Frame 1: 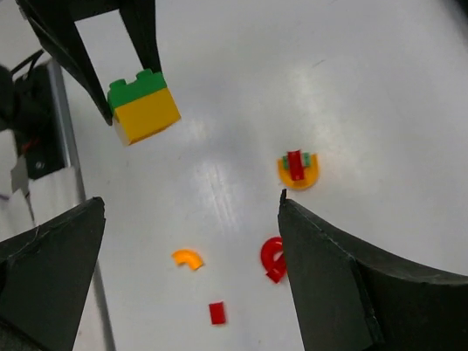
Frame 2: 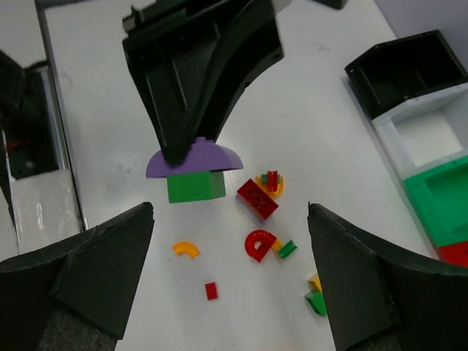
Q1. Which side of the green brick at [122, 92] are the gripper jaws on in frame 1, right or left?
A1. right

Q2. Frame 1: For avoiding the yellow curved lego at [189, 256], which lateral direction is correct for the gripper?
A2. right

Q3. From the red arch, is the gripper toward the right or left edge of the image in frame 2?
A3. left

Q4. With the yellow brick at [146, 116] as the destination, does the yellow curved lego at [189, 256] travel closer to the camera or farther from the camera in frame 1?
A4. closer

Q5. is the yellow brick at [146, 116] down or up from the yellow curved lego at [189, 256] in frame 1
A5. up

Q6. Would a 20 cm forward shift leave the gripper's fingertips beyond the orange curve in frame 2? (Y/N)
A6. Y.

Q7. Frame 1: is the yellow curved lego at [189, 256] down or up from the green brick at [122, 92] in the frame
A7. down

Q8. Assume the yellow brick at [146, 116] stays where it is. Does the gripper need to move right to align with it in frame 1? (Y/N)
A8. N.

